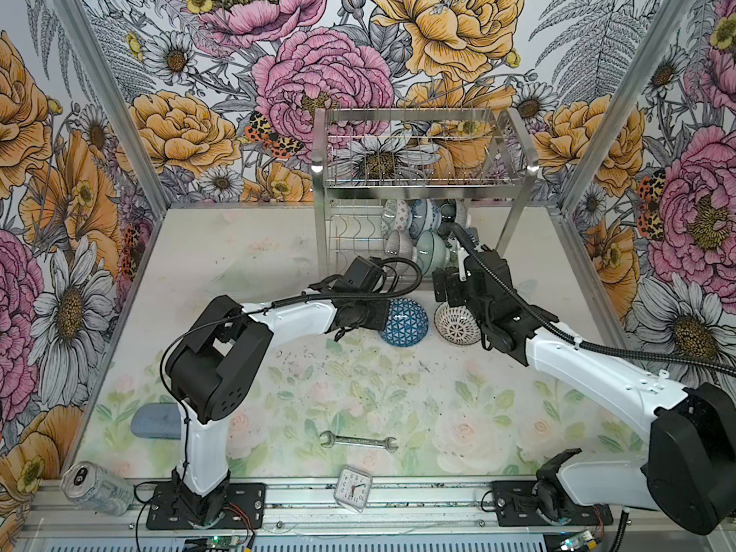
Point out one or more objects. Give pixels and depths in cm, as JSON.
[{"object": "blue floral bowl", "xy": [421, 207], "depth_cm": 113.5}, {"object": "dark grey patterned bowl", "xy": [446, 213], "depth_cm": 114.1}]
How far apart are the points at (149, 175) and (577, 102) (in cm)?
110.9
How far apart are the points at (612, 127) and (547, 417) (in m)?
0.713
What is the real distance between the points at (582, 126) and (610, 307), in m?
0.468
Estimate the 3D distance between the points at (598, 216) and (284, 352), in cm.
89.4
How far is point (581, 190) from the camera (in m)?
1.217
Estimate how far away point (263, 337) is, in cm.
50.7
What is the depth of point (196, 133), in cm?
107.9
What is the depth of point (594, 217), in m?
1.164
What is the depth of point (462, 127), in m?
1.077
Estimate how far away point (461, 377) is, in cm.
91.8
